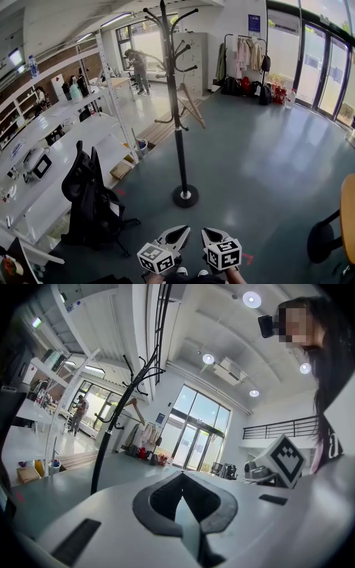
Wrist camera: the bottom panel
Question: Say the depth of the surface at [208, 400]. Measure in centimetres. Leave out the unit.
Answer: 488

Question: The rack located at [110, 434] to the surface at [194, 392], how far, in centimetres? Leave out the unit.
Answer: 488

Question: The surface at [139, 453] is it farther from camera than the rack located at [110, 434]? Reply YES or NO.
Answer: YES

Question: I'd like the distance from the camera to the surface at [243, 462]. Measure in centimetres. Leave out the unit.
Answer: 445

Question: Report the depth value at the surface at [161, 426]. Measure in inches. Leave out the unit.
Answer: 158

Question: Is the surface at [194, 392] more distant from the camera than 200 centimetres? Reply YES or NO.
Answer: YES

